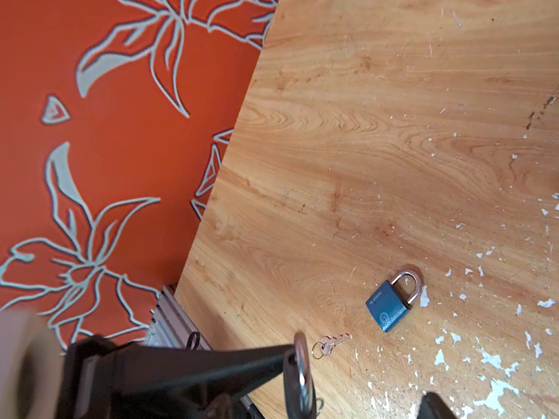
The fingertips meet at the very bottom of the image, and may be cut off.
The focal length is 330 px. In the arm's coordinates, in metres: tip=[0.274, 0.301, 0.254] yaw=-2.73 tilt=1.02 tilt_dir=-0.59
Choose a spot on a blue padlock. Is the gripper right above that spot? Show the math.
Blue padlock: pixel (392, 307)
Spot straight below the gripper: (518, 367)
Gap right in the picture ≈ -0.101 m
Gap up in the picture ≈ 0.051 m
Picture right, in the arm's axes = (cos(yaw), sin(yaw)) = (cos(-2.73), sin(-2.73)) = (-0.916, -0.400)
Picture up, in the arm's axes = (-sin(yaw), cos(yaw)) = (0.400, -0.916)
Move = gap right × picture right + gap up × picture up = -0.101 × (-0.916, -0.400) + 0.051 × (0.400, -0.916) = (0.113, -0.006) m
New position = tip + move = (0.274, 0.301) + (0.113, -0.006) = (0.387, 0.295) m
Distance to move = √(0.113² + (-0.006)²) = 0.113 m
Lined up (within 0.02 m)? 0.113 ≥ 0.02, so no
